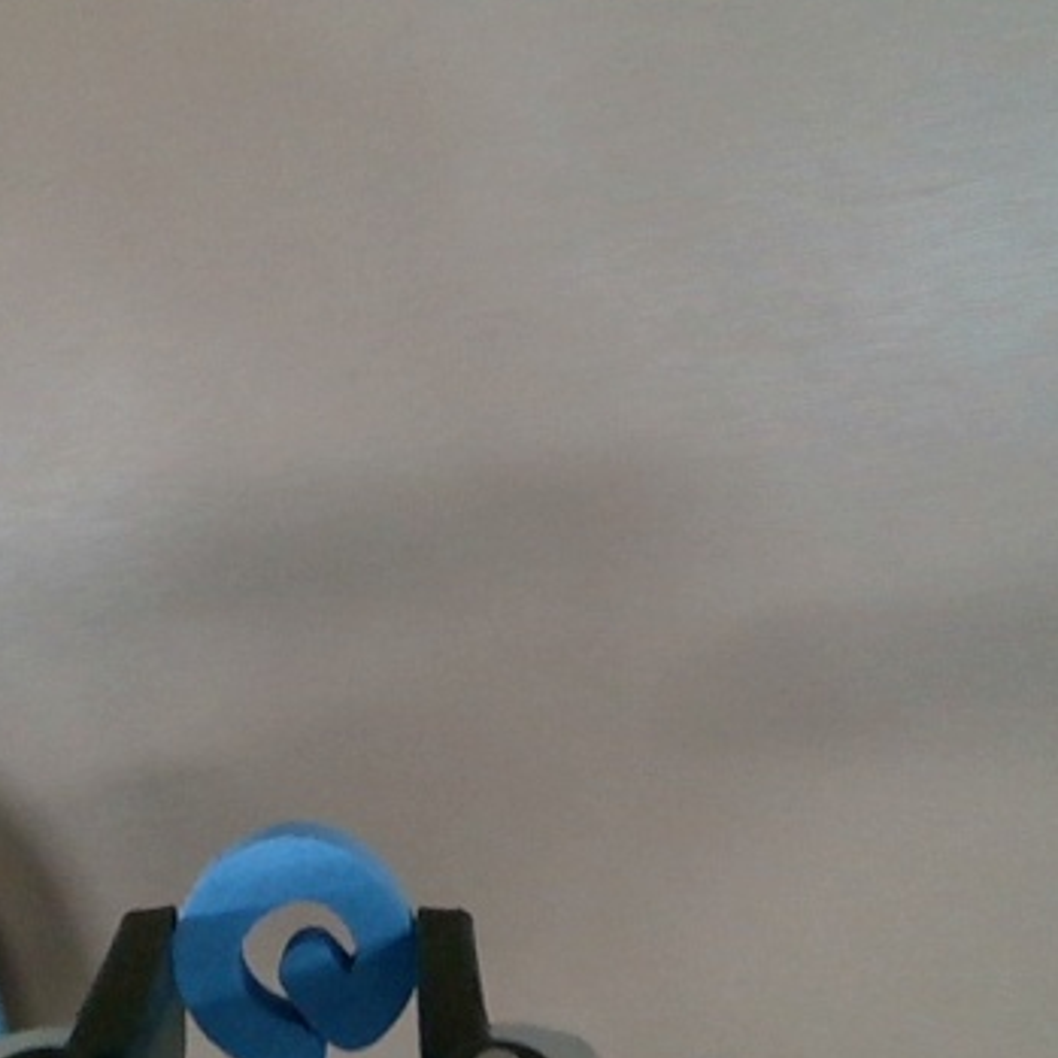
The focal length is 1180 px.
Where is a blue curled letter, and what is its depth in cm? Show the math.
Pixel: (344, 998)
Opposite edges: (191, 1008), (399, 889)
Size in pixels = sqrt((399 - 191)^2 + (1008 - 889)^2) = 240 px
Actual size ≈ 3.0 cm
Distance from the camera = focal length * actual size / size in pixels = 1180 * 3.0 / 240 = 14.8 cm
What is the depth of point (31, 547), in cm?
29.8
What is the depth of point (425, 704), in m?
0.28
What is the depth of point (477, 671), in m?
0.28
